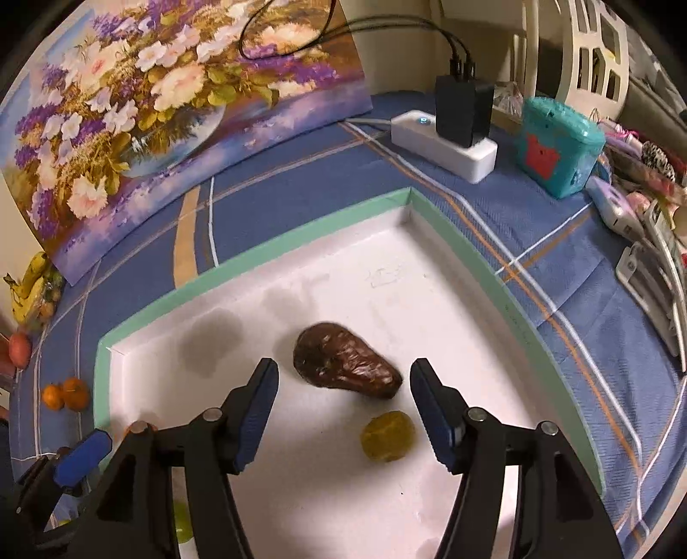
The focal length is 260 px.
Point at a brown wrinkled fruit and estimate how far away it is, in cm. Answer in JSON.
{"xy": [346, 368], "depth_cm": 11.8}
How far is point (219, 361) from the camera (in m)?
0.159
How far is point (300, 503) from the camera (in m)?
0.107
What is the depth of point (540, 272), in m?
0.149
